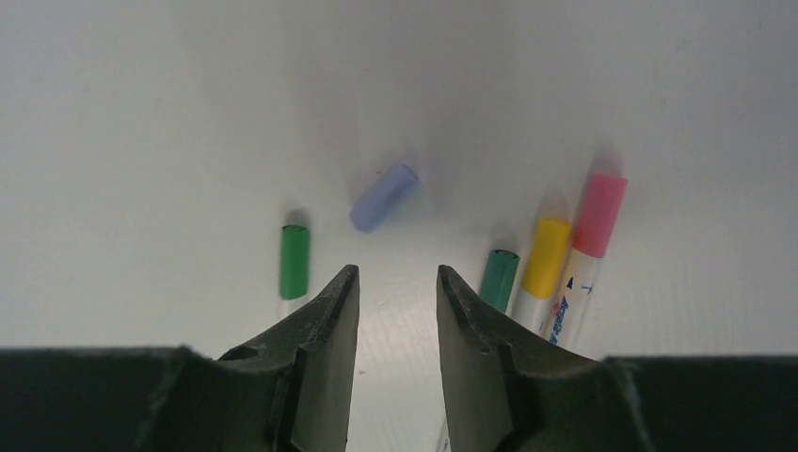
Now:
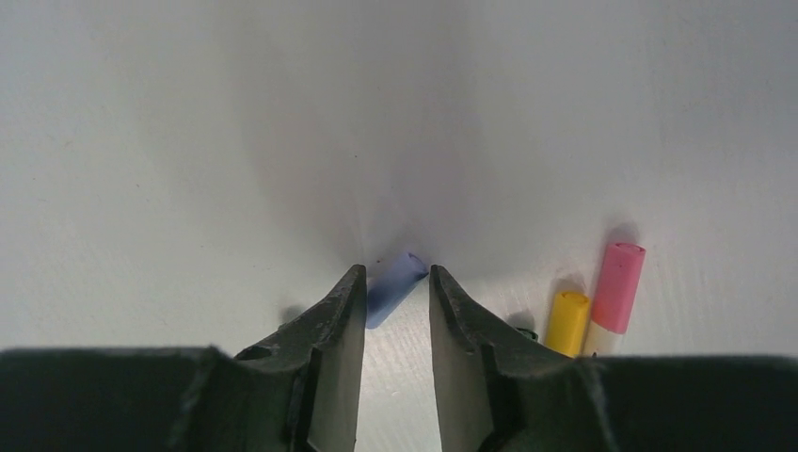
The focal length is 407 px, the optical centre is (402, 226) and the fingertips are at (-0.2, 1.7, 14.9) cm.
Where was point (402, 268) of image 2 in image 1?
[395, 177]
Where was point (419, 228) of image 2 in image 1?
[415, 141]
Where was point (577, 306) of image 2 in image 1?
[560, 230]
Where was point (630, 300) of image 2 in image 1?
[610, 225]
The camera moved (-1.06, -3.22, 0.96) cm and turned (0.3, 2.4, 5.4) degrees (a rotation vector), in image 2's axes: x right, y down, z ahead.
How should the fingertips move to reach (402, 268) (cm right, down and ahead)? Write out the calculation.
Match in image 1: (395, 177)
Lens distortion: small
With the camera's turn undone = (395, 177) rotated by (-0.3, -2.4, -5.4) degrees = (373, 181)
Disparity in y = 181 - 268 = -87 px
Pixels from centre = 181 - 226 = -45 px
Depth = (focal length * move down - pixels from centre * move ahead) / disparity = (407 * (-3.22) - (-45) * 0.96) / (-87) = (-1310.54 - (-43.2)) / (-87) = -1267.34 / (-87) = 14.6 cm
Right of the camera = (x - centre x) * depth / focal length = (402 - 402) * 14.6 / 407 = 0.0 cm
Down from the camera = (y - centre y) * depth / focal length = (268 - 226) * 14.6 / 407 = 1.5 cm
Offset = (right, down, depth) - fingertips = (0.0, 1.5, 14.6) - (-0.2, 1.7, 14.9) = (0.2, -0.2, -0.3) cm
Between the fingers? yes
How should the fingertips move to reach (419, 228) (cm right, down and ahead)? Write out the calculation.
Match in image 1: (415, 141)
Lens distortion: small
With the camera's turn undone = (415, 141) rotated by (-0.3, -2.4, -5.4) degrees = (390, 143)
Disparity in y = 143 - 228 = -85 px
Pixels from centre = 143 - 226 = -83 px
Depth = (focal length * move down - pixels from centre * move ahead) / disparity = (407 * (-3.22) - (-83) * 0.96) / (-85) = (-1310.54 - (-79.68)) / (-85) = -1230.86 / (-85) = 14.5 cm
Right of the camera = (x - centre x) * depth / focal length = (419 - 402) * 14.5 / 407 = 0.6 cm
Down from the camera = (y - centre y) * depth / focal length = (228 - 226) * 14.5 / 407 = 0.1 cm
Offset = (right, down, depth) - fingertips = (0.6, 0.1, 14.5) - (-0.2, 1.7, 14.9) = (0.8, -1.6, -0.4) cm
Between the fingers? maybe
